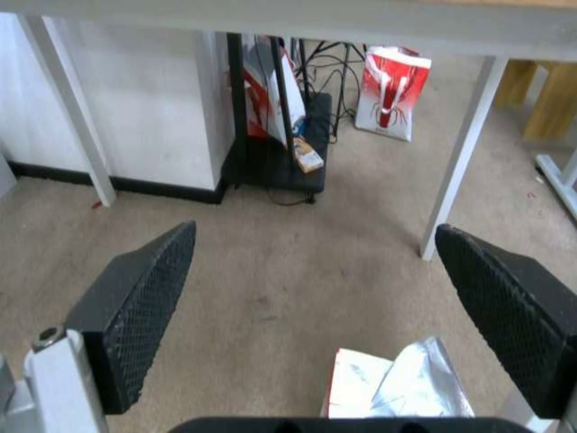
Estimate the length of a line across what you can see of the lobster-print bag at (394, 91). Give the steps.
Actual span ≈ 26.2 cm
Opposite edges: (361, 83), (417, 97)
Span in the image = √((417 - 361)² + (97 - 83)²) = 58 px
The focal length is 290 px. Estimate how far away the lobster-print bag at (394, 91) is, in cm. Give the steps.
Depth = focal length × actual span / span in the image = 290 × 26.2 / 58 = 131.0 cm
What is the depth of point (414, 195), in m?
1.209
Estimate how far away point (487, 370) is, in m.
0.758
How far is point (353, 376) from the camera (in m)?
0.468
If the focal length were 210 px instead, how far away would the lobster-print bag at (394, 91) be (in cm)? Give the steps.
Depth = focal length × actual span / span in the image = 210 × 26.2 / 58 = 94.9 cm
